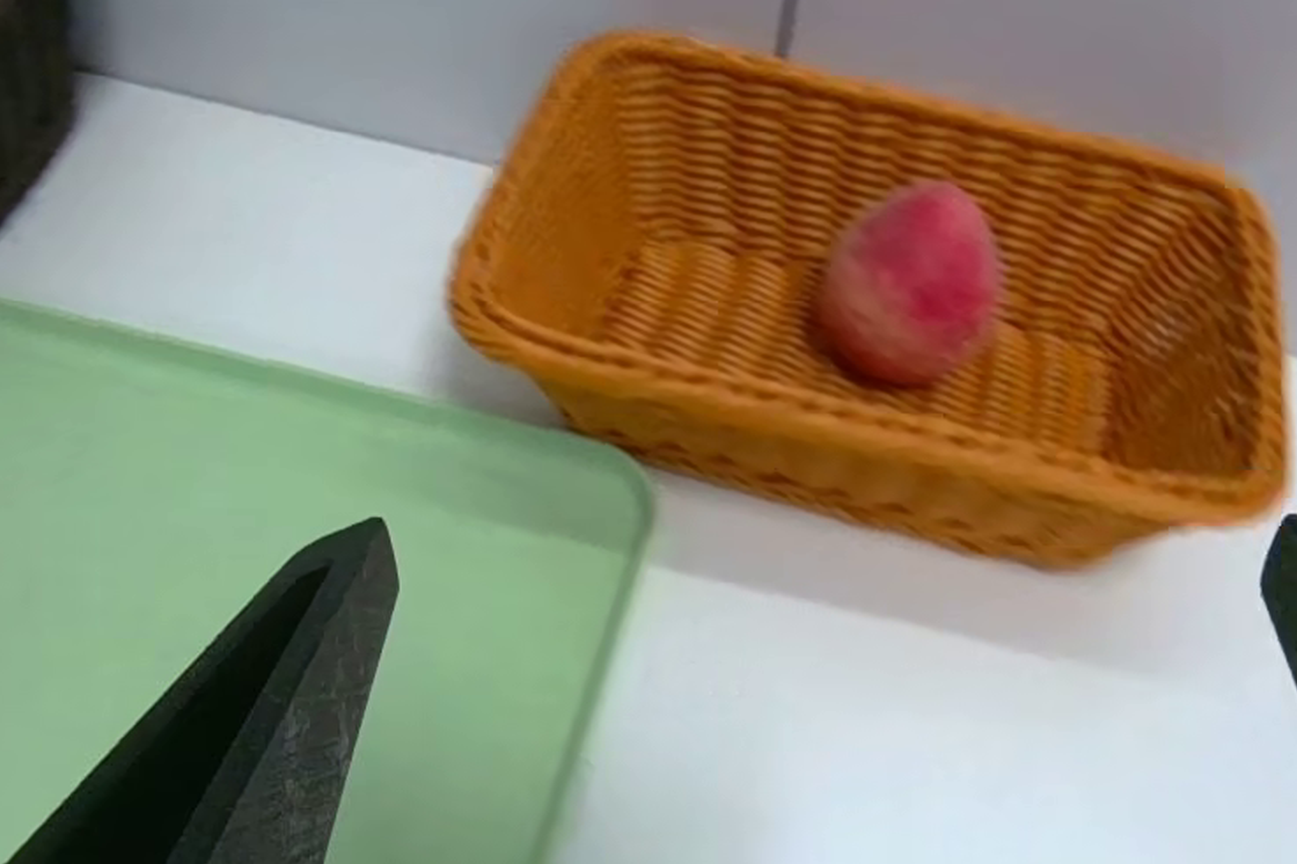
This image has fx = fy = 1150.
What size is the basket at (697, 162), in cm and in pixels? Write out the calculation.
Actual span ≈ 29.5 cm
Edge pixels: (480, 209), (1284, 405)
Span in the image = √((1284 − 480)² + (405 − 209)²) = 828 px
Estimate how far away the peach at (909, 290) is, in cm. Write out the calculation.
Actual span ≈ 7.5 cm
Edge pixels: (829, 342), (993, 236)
Span in the image = √((993 − 829)² + (342 − 236)²) = 195 px
Distance = focal length × actual span ÷ span in the image = 1150 × 7.5 ÷ 195 = 44.2 cm
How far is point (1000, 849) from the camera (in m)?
0.391
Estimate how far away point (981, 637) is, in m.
0.439
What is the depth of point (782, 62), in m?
0.474
